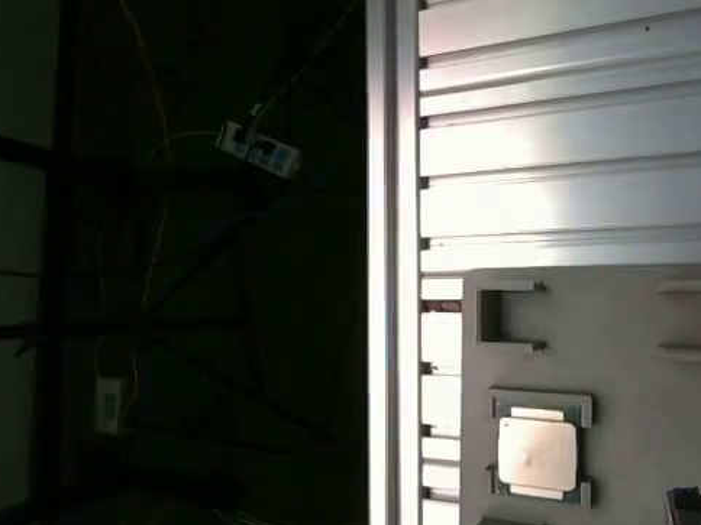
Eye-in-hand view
**Question:** What is the distance between the camera and the spot at (x=474, y=252) (millimetres)?
**Answer:** 316

**Question:** What's the spatial distance between the spot at (x=7, y=295) and the cpu seen at (x=538, y=451) (millimetres)?
**Answer:** 1602

**Question:** camera to the spot at (x=532, y=291) distance pls
[millimetres]
**Answer:** 298

**Question:** i need the depth for the cpu seen at (x=538, y=451)
[millimetres]
**Answer:** 279

**Question:** How much distance separates the camera from the spot at (x=439, y=219) (millimetres)?
**Answer:** 323

**Question:** The spot at (x=610, y=71) closer than 720 millimeters to the lens?
**Answer:** Yes

**Question:** From where this photo was taken, how far away is the spot at (x=559, y=219) (millimetres)?
**Answer:** 303

